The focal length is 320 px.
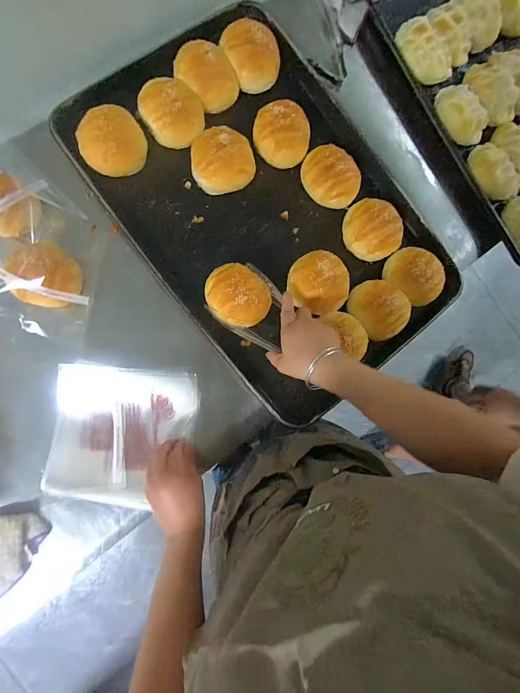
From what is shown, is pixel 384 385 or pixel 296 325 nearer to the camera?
pixel 384 385

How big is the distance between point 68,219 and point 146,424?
337mm

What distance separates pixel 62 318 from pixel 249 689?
46.9cm

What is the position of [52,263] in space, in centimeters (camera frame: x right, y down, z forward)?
(-28.7, -11.5, 44.5)

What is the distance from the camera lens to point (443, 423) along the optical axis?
33.1cm

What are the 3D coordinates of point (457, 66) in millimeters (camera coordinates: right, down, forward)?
(361, -511, 588)

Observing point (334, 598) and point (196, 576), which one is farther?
point (196, 576)

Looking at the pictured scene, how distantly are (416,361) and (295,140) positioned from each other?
3.867ft

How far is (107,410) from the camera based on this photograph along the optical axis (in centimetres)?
46.8

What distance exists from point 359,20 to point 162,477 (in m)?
0.817

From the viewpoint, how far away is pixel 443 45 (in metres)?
0.542

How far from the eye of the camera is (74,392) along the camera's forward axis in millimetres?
460

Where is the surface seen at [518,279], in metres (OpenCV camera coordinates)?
(1.069, -0.276, 1.332)

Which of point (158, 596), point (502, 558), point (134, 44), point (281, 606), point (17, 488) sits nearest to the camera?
point (502, 558)

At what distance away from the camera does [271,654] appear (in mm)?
172

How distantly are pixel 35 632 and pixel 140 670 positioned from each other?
3.810 feet

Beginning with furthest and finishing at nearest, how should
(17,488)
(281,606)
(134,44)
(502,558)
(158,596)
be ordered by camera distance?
(134,44)
(17,488)
(158,596)
(281,606)
(502,558)

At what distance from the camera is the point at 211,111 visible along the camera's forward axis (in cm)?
49.9

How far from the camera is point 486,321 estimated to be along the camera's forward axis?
152.8 cm

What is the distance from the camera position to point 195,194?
50.8 cm

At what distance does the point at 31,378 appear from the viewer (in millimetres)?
472

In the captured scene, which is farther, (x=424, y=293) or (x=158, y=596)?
(x=424, y=293)

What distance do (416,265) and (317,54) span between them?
0.440 meters
